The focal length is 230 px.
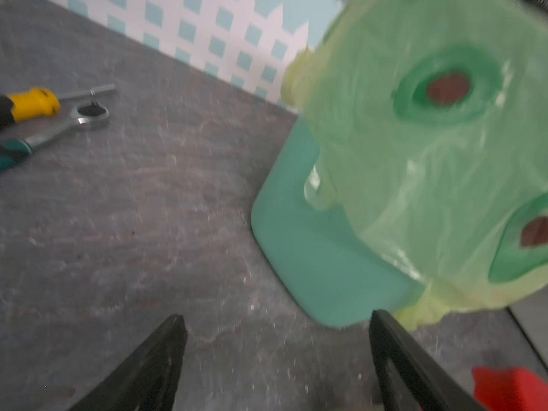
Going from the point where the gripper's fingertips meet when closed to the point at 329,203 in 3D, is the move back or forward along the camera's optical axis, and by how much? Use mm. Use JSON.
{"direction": "forward", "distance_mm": 75}

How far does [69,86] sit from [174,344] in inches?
14.00

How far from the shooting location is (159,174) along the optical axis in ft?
0.915

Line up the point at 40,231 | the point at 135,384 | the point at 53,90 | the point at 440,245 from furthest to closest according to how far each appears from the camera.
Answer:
the point at 53,90
the point at 40,231
the point at 440,245
the point at 135,384

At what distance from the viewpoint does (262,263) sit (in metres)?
0.276

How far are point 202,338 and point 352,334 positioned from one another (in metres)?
0.177

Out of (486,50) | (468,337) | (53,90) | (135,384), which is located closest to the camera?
(135,384)

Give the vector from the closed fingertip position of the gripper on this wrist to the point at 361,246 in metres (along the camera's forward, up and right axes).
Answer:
(0.076, 0.019, 0.066)

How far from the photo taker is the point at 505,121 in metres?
0.096

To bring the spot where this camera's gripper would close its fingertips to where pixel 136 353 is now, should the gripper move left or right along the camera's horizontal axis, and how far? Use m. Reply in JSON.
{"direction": "left", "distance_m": 0.043}

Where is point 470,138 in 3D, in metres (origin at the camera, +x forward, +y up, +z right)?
(0.104, 0.029, 0.090)

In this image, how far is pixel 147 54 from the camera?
407mm

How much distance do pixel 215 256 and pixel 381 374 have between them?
197 mm

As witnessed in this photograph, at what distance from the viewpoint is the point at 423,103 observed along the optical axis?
11.4 cm

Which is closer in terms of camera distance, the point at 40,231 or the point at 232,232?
the point at 40,231

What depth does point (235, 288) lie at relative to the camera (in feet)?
0.802

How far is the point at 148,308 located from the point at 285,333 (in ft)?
0.439

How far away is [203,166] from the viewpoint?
31.8 cm

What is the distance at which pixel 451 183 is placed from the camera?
0.370 ft

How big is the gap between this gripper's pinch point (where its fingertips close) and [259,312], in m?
0.157

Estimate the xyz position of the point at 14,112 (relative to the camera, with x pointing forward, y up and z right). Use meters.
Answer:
(0.220, 0.084, -0.252)

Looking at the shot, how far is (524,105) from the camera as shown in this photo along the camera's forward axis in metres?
0.092

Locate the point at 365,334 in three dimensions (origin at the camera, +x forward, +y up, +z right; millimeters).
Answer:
(289, -149, 114)

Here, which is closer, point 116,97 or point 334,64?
point 334,64

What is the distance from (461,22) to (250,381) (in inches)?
10.40

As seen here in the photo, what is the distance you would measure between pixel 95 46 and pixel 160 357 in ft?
1.521

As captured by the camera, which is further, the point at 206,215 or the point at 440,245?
the point at 206,215
